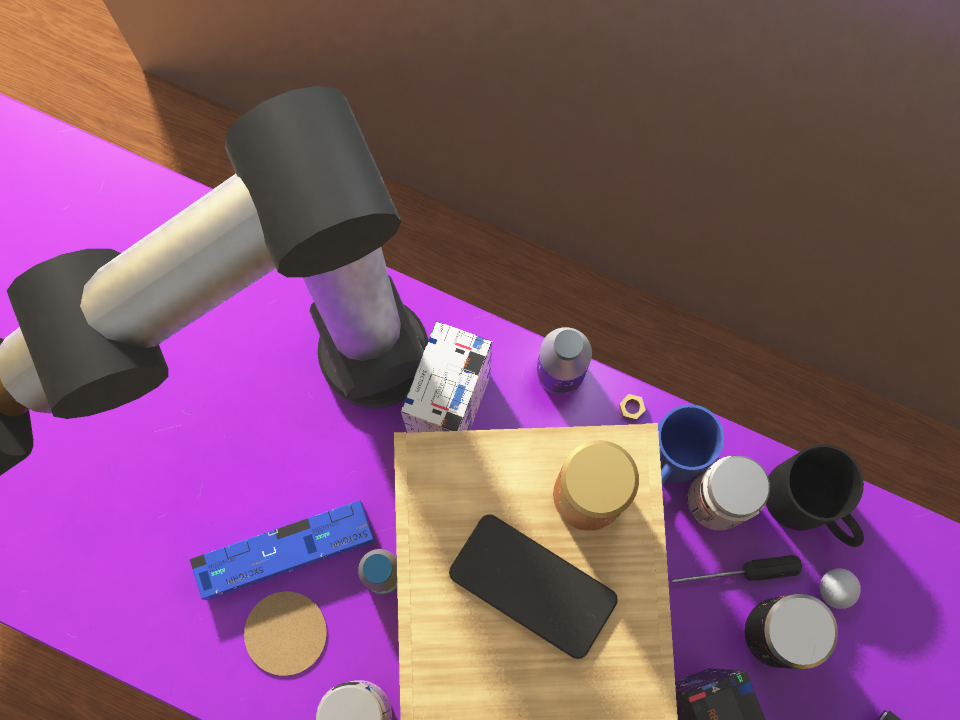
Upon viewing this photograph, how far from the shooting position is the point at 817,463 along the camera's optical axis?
1.455 meters

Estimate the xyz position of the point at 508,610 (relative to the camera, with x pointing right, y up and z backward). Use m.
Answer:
(0.026, -0.227, -1.194)

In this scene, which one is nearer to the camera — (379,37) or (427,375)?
(427,375)

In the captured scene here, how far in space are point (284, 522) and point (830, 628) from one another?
1.935ft

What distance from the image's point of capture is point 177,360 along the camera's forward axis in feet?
4.909

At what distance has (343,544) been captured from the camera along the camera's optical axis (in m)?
1.415

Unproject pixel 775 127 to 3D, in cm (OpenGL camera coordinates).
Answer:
(34.4, 27.0, -153.4)

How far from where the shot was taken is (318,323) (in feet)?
4.563

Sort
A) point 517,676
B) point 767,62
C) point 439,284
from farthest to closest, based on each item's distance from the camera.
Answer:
1. point 439,284
2. point 767,62
3. point 517,676

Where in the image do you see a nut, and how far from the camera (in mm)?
(637, 401), 1476 mm

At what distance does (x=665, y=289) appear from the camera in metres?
2.260

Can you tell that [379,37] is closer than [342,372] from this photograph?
No

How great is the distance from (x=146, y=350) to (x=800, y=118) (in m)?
0.824

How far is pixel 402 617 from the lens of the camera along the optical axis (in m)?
1.200

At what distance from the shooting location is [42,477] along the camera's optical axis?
1.467 m

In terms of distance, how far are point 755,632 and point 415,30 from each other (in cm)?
87.8

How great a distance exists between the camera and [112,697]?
2167 millimetres

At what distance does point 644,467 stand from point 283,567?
423 mm
